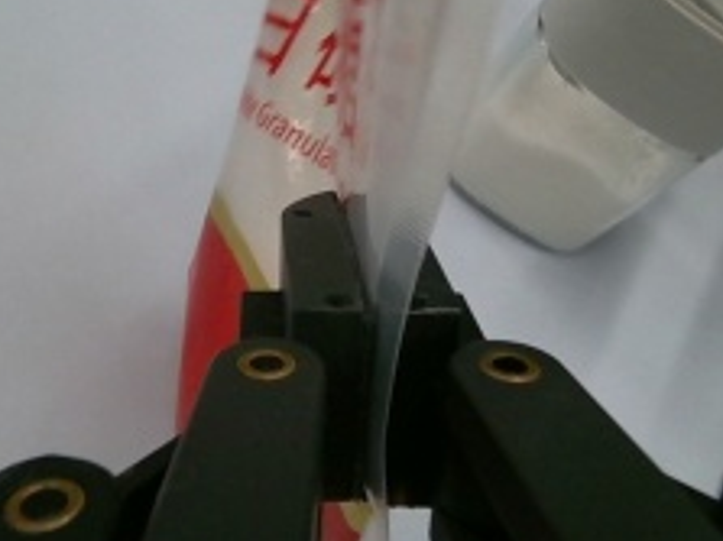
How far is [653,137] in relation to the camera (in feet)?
0.758

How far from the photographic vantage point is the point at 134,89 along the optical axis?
23.4 cm

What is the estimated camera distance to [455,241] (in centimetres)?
26.9

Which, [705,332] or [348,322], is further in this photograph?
[705,332]

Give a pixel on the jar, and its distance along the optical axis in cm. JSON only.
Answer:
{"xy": [620, 102], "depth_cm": 22.5}

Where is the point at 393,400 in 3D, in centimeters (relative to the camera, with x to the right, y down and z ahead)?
(0.4, 1.5, 8.6)

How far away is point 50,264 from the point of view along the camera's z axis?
0.190 m

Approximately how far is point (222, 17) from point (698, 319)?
231 mm

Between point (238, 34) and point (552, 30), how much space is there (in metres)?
0.118

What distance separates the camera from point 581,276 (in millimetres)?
291

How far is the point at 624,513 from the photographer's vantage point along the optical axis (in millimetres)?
58

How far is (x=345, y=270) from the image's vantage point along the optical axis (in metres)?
0.092

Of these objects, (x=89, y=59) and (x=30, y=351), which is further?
(x=89, y=59)

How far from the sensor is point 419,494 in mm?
89

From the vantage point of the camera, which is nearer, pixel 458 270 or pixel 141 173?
pixel 141 173

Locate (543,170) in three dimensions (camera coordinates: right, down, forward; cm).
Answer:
(6.2, -3.5, 25.5)

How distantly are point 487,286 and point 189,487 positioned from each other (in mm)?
216

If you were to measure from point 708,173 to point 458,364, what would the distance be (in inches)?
13.26
